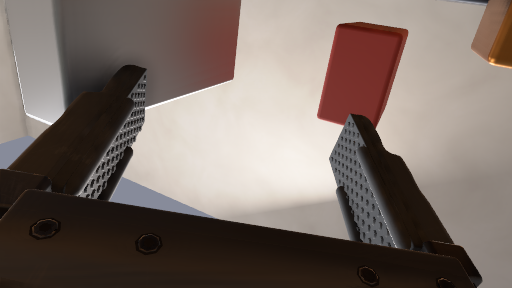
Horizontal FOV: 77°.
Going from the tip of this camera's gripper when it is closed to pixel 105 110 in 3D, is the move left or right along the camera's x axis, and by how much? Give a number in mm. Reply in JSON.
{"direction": "left", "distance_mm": 45}

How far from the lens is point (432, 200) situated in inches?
67.38

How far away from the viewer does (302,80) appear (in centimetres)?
180.8

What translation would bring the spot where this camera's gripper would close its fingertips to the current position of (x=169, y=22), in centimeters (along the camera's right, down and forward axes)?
(-3.8, -4.7, 0.5)

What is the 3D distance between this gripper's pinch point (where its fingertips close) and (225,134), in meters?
2.024

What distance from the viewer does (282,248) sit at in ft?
0.215

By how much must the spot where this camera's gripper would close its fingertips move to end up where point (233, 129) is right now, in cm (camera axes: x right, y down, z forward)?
(-14.3, -8.2, 197.1)

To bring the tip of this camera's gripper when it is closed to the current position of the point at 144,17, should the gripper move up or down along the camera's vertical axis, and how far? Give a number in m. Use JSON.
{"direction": "up", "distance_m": 0.043}

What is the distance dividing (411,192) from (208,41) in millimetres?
139

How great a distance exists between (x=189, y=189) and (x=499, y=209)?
192.7cm

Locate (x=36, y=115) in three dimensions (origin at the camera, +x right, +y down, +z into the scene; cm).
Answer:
(-9.0, -1.2, 13.3)

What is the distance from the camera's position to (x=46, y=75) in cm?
12.2

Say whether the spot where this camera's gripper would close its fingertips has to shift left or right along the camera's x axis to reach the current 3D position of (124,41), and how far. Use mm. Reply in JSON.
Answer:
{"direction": "left", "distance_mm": 51}

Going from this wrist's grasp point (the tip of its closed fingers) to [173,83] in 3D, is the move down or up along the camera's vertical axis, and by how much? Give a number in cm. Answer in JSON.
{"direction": "up", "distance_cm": 2.0}

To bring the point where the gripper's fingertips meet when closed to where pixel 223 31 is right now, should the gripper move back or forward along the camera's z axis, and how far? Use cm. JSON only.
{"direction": "forward", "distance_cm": 5.0}

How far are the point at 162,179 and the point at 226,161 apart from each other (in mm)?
666

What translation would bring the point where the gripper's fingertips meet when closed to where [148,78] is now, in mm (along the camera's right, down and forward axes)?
(-47, -19, 3)

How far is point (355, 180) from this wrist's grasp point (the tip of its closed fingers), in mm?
57

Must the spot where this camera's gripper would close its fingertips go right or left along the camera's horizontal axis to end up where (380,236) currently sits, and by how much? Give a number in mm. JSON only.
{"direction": "right", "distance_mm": 45}

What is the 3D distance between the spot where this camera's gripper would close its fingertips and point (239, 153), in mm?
2019
